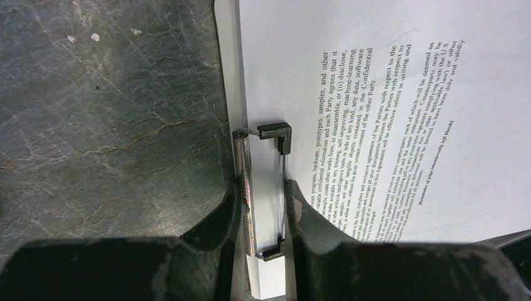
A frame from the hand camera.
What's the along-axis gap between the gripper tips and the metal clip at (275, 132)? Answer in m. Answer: The metal clip at (275, 132): 0.009 m.
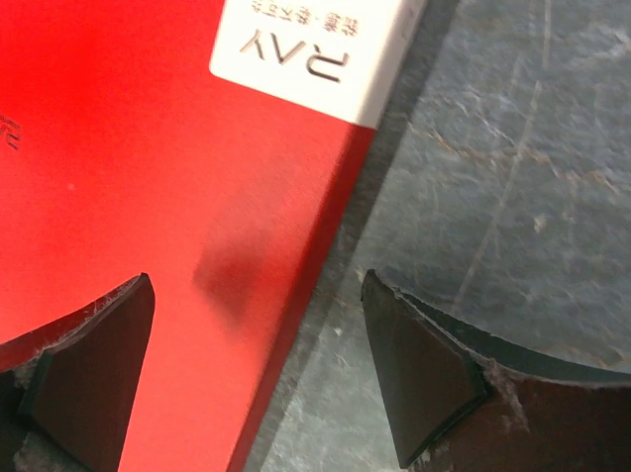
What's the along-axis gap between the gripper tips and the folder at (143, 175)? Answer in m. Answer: The folder at (143, 175): 0.050 m.
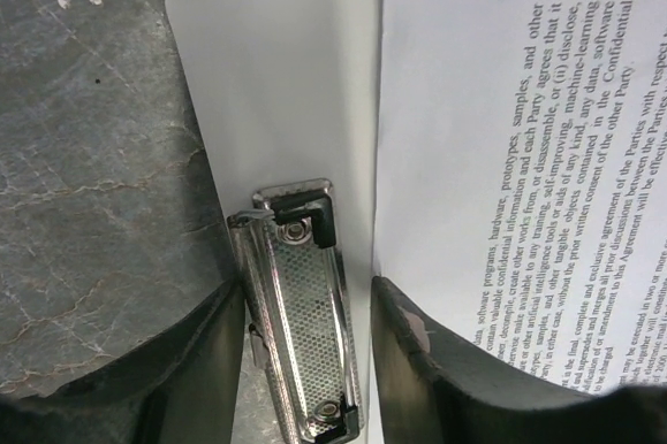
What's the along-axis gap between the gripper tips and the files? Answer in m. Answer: The files: 0.020 m.
